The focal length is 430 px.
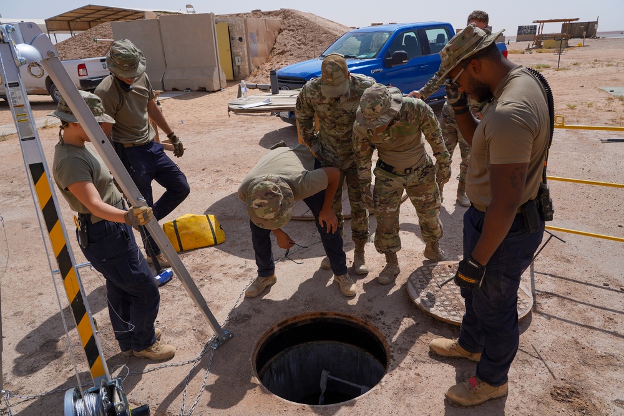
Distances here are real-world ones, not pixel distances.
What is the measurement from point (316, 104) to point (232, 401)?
2508 millimetres

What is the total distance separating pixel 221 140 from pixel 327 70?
5.62 metres

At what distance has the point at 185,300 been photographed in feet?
12.8

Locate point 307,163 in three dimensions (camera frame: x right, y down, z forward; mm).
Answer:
(-33, -370, 3555)

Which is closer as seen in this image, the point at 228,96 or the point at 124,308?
the point at 124,308

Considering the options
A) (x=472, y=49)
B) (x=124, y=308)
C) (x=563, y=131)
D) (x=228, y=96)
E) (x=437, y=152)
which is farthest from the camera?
(x=228, y=96)

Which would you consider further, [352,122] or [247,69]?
[247,69]

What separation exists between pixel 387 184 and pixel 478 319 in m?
1.47

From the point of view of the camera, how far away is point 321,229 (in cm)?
362

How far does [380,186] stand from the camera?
3699 millimetres

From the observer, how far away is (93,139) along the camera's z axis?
7.54ft

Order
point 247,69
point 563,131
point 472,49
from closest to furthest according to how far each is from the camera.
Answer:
point 472,49
point 563,131
point 247,69

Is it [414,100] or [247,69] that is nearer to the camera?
[414,100]

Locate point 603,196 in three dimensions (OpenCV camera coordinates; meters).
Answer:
(3.66, -0.14, 5.41)

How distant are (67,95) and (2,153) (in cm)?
821

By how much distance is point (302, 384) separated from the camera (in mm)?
4035

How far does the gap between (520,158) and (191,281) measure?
2208mm

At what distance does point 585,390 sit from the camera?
2689 millimetres

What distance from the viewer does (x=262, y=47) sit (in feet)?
59.8

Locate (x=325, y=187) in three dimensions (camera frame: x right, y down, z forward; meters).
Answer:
(0.10, -0.16, 3.36)

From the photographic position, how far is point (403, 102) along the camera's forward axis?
337 centimetres

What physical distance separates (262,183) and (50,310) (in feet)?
7.94

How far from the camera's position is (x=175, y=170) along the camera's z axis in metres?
4.36
